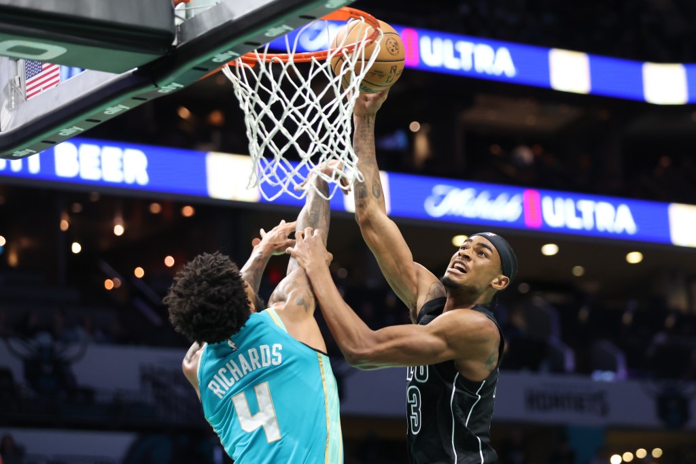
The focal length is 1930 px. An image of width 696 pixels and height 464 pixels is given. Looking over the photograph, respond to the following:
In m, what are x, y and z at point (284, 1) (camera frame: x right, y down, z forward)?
(-0.17, -0.62, 5.23)

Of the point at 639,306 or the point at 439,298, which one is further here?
the point at 639,306

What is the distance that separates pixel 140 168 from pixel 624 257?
15044 millimetres

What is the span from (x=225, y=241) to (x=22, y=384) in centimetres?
905

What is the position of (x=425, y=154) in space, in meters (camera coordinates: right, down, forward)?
(1.44, -1.45, 35.91)

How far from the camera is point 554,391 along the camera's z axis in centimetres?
2737

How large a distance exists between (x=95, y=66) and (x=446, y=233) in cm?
2672

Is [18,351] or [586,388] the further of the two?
[586,388]

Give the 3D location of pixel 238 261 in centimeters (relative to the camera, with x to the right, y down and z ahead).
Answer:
(-157, 42, 2749)

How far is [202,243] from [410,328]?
79.8 feet

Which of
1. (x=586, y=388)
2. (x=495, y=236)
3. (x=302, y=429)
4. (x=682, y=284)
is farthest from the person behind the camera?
(x=682, y=284)

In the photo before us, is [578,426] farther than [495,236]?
Yes

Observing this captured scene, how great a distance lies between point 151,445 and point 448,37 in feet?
29.2

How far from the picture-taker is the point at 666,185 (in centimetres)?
3221

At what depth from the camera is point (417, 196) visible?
1025 inches

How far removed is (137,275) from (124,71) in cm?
2798

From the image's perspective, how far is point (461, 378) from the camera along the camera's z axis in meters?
7.04

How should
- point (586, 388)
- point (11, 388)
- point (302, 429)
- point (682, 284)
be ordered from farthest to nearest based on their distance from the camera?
point (682, 284)
point (586, 388)
point (11, 388)
point (302, 429)

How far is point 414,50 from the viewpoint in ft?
87.9

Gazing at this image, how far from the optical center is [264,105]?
7493 mm

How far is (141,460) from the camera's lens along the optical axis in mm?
21023

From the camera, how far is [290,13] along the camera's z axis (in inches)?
206

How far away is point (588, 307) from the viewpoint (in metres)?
30.4
